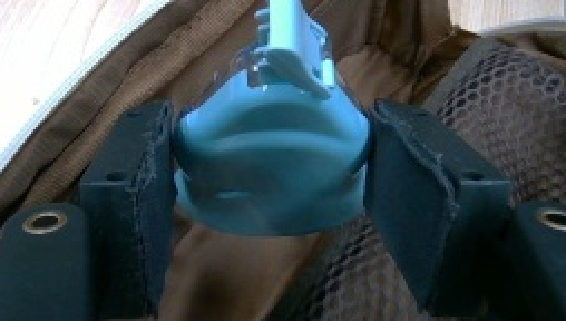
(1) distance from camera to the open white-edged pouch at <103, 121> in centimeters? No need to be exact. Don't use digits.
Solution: ten centimetres
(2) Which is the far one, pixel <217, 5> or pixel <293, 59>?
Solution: pixel <217, 5>
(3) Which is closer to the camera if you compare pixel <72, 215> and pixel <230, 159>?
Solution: pixel <72, 215>
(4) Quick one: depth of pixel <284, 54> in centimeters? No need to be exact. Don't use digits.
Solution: nine centimetres
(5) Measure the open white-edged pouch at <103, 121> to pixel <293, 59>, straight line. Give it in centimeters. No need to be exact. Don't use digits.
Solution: four centimetres
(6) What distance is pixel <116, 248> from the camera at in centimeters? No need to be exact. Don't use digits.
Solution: eight centimetres
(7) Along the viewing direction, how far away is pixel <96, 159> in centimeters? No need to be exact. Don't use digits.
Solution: eight centimetres
